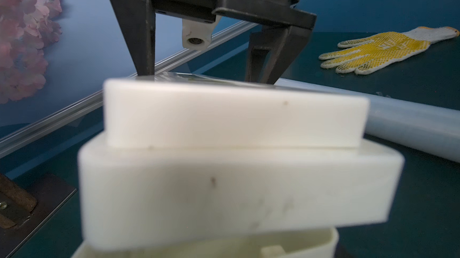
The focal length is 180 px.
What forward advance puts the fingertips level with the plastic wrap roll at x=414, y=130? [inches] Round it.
4 inches
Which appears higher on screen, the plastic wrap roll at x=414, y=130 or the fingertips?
the plastic wrap roll at x=414, y=130
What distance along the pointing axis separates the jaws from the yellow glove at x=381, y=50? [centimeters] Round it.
28 centimeters
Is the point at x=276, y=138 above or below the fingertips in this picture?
above
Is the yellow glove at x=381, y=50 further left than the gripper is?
no
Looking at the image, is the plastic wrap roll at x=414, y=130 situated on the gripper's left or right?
right
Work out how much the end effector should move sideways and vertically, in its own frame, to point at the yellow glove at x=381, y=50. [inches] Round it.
right by 13 inches, up by 1 inch
